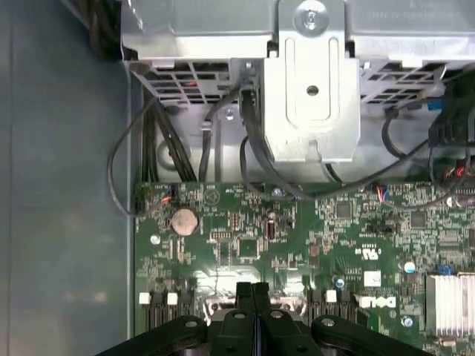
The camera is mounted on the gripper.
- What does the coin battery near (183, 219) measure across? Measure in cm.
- 2.0 centimetres.
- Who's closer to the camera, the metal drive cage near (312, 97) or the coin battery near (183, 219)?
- The metal drive cage.
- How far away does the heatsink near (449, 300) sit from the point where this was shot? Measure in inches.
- 8.5 inches.
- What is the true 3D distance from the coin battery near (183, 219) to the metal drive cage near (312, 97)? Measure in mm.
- 129 millimetres.
